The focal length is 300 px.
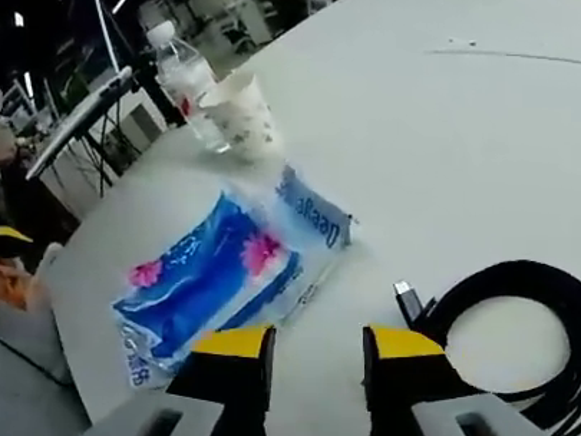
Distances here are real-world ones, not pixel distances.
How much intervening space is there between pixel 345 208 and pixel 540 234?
141 millimetres

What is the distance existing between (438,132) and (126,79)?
48.7 centimetres

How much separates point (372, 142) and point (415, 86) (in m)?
0.104

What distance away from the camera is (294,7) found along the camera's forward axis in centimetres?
254.0

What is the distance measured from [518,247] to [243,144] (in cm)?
25.9

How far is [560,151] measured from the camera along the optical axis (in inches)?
6.31

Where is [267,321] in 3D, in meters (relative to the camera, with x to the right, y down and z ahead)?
(-0.015, 0.065, 0.181)

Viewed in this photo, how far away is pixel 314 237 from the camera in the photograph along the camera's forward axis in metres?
0.202

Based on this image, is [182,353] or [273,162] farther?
[273,162]

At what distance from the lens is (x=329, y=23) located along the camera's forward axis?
61.4 centimetres

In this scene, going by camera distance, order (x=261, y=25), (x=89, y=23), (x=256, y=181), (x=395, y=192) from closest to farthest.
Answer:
(x=395, y=192)
(x=256, y=181)
(x=89, y=23)
(x=261, y=25)

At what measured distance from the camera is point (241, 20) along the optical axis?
334.6 cm

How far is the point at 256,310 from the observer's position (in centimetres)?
19.0

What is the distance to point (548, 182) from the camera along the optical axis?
0.504 feet

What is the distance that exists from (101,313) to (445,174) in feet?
1.155

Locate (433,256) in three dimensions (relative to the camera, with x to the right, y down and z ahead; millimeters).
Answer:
(87, 25, 170)

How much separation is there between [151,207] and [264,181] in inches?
6.66

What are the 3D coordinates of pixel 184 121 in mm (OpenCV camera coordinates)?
(-197, -172, 511)

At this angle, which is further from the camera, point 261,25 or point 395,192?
point 261,25

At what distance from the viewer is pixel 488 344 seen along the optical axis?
12.2 centimetres

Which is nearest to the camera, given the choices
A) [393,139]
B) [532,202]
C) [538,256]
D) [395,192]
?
[538,256]

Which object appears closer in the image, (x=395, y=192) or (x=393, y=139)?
(x=395, y=192)

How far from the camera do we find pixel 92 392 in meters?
0.203
